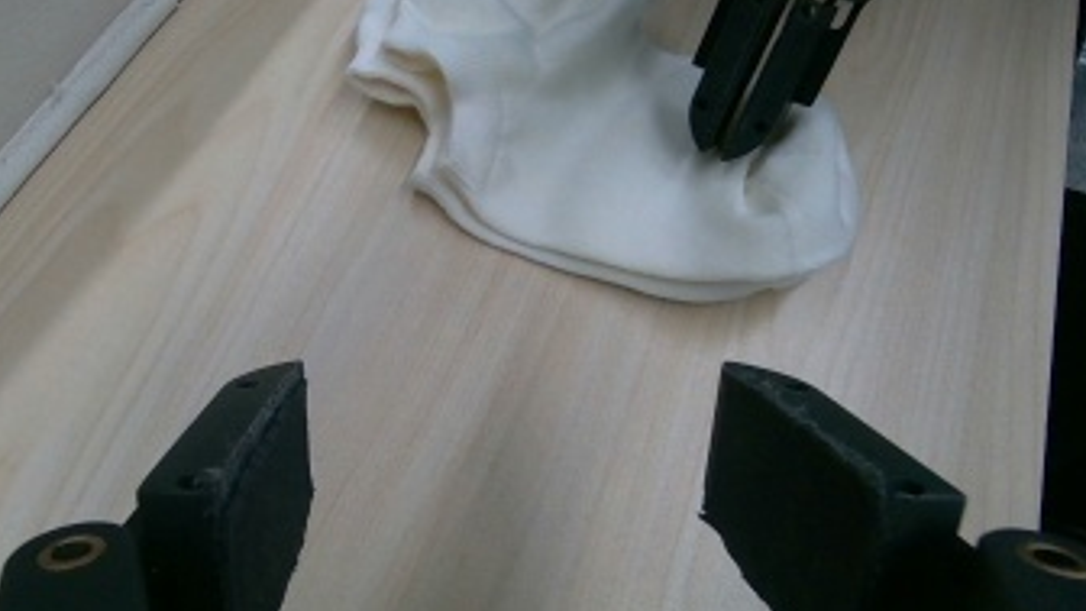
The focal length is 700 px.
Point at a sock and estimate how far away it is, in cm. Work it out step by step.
Location: (573, 156)
Endpoints: (353, 53), (855, 192)
Apparent size = √((855 - 353)² + (192 - 53)²) = 521 px
Physical size ≈ 15.0 cm
Depth = focal length · physical size / apparent size = 700 · 15.0 / 521 = 20.2 cm
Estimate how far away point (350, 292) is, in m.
0.190
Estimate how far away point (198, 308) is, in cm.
18.6
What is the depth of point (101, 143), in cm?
20.4
